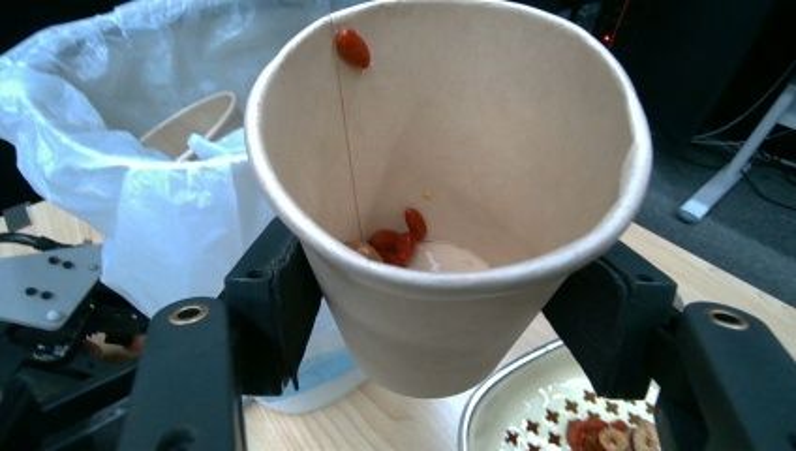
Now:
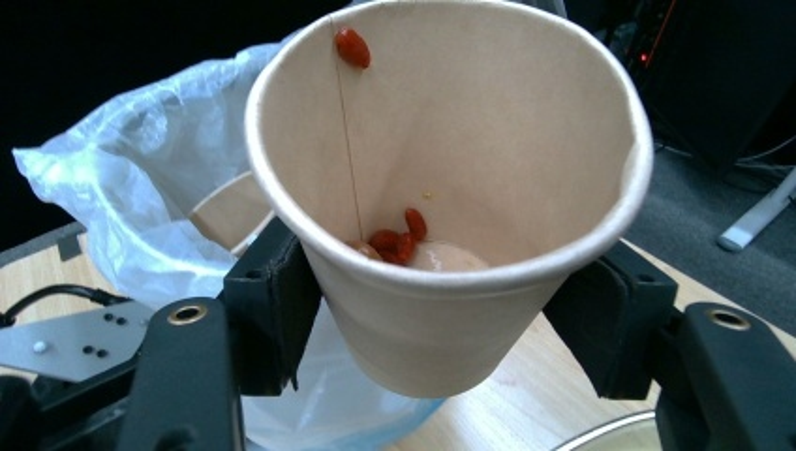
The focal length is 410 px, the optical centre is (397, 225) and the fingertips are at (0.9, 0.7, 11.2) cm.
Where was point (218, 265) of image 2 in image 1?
[154, 160]
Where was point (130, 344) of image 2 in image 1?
[79, 286]
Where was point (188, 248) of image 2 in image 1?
[122, 148]
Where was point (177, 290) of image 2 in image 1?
[112, 191]
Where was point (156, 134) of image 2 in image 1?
[96, 63]
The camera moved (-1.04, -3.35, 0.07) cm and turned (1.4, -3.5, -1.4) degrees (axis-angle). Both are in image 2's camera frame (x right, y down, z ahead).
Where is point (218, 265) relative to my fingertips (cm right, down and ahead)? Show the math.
Same point in image 1: (154, 160)
Lens distortion: small
Without the rotation = (154, 160) rotated by (-1.4, 3.5, 1.4) degrees = (189, 167)
Disparity in y = 167 − 265 = -98 px
Pixels from centre = 167 − 225 = -58 px
Depth = (focal length × move down − pixels from centre × move ahead) / disparity = (410 × (-3.35) − (-58) × 0.07) / (-98) = (-1373.5 − (-4.06)) / (-98) = -1369.44 / (-98) = 14.0 cm
Right of the camera = (x − centre x) × depth / focal length = (218 − 397) × 14.0 / 410 = -6.1 cm
Down from the camera = (y − centre y) × depth / focal length = (265 − 225) × 14.0 / 410 = 1.4 cm
From the fingertips = (right, down, depth) − fingertips = (-6.1, 1.4, 14.0) − (0.9, 0.7, 11.2) = (-7.0, 0.7, 2.8) cm
Between the fingers? no
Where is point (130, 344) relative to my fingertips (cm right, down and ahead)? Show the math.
Same point in image 1: (79, 286)
Lens distortion: small
Without the rotation = (79, 286) rotated by (-1.4, 3.5, 1.4) degrees = (115, 286)
Disparity in y = 286 − 344 = -58 px
Pixels from centre = 286 − 225 = 61 px
Depth = (focal length × move down − pixels from centre × move ahead) / disparity = (410 × (-3.35) − 61 × 0.07) / (-58) = (-1373.5 − 4.27) / (-58) = -1377.77 / (-58) = 23.8 cm
Right of the camera ≈ -15.6 cm
Down from the camera ≈ 7.1 cm
From the fingertips = (right, down, depth) − fingertips = (-15.6, 7.1, 23.8) − (0.9, 0.7, 11.2) = (-16.5, 6.4, 12.6) cm
Between the fingers? no
